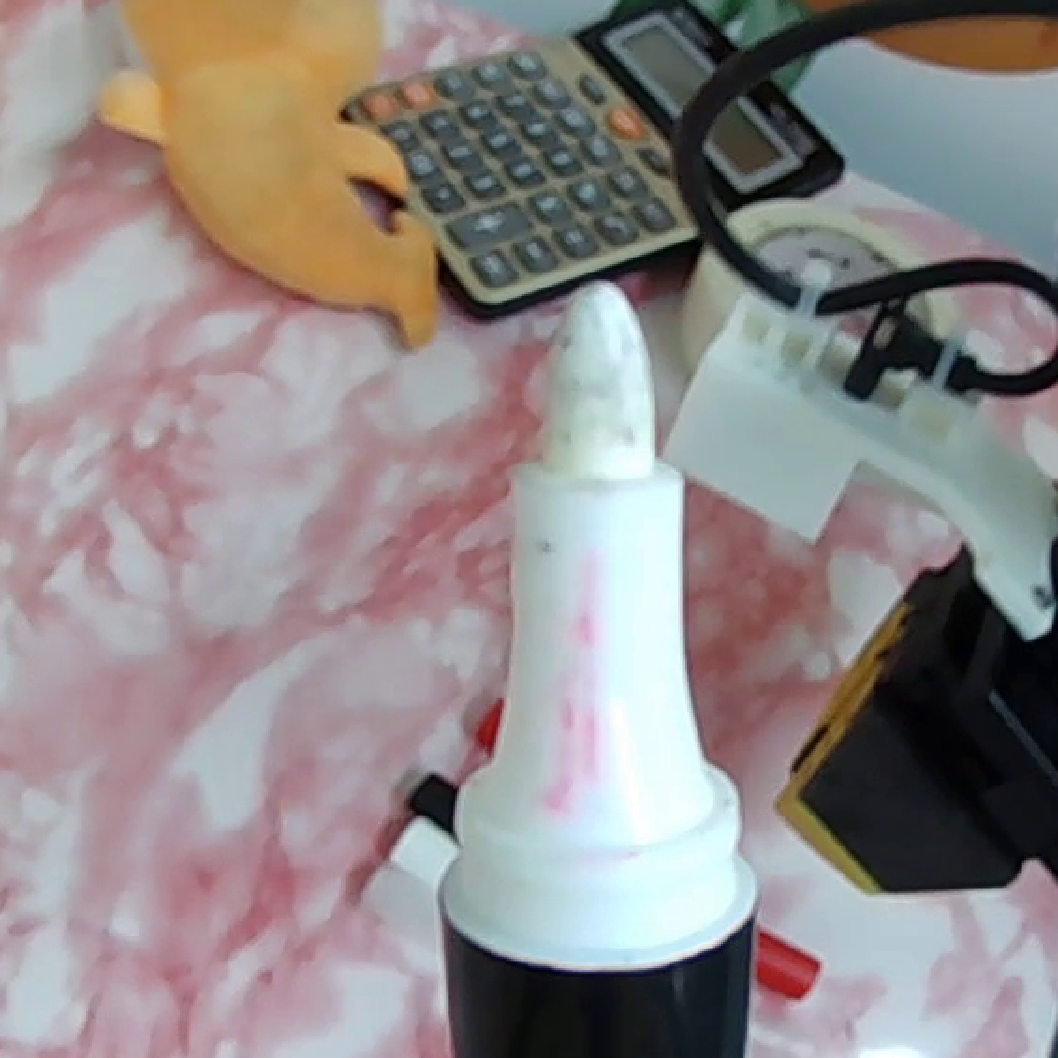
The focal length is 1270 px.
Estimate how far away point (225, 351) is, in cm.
46.1
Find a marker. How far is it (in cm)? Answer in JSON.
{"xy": [596, 888], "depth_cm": 5.0}
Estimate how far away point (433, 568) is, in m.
0.432
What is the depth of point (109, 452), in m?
0.426
